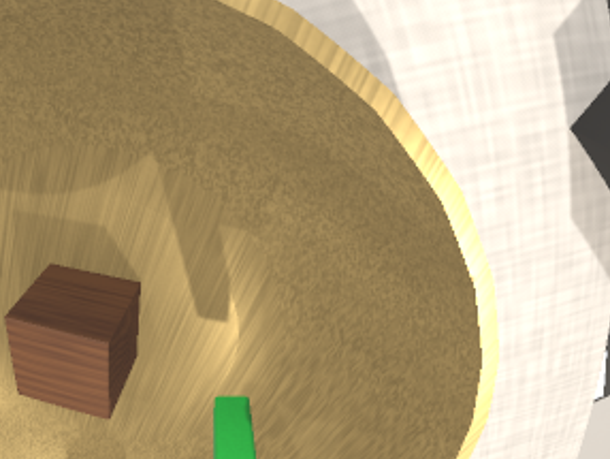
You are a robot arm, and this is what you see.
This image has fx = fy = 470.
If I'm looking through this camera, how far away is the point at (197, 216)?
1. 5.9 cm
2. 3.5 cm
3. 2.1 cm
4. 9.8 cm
4.
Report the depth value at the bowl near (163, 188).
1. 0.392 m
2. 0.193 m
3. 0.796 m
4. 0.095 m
4.
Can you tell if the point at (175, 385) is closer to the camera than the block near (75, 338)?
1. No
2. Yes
1.
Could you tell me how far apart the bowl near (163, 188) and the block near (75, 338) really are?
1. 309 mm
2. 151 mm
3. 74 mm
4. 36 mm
4.
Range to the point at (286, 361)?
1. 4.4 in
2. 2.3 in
1.
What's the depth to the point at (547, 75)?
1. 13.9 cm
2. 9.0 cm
2.
